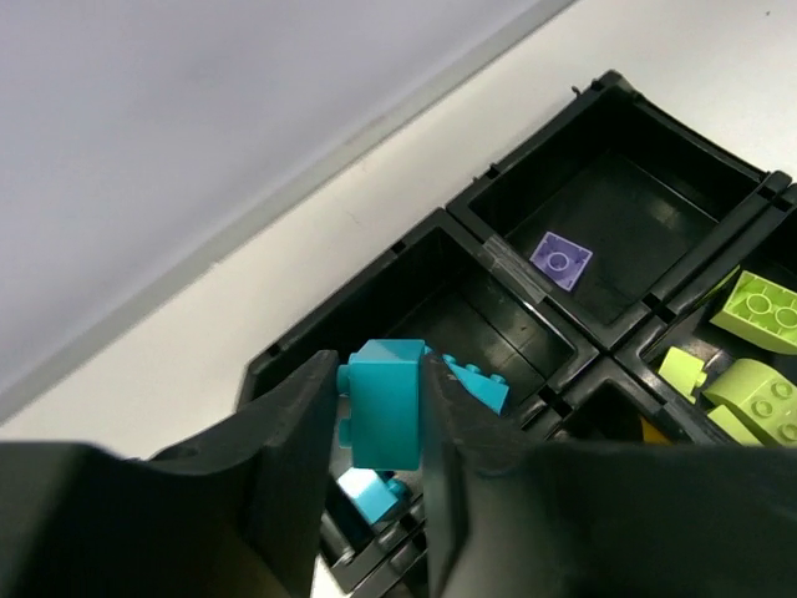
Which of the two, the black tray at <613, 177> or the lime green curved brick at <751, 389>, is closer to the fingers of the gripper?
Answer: the lime green curved brick
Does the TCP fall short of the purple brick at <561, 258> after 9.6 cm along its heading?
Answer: yes
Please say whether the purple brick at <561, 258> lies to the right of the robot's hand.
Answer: yes
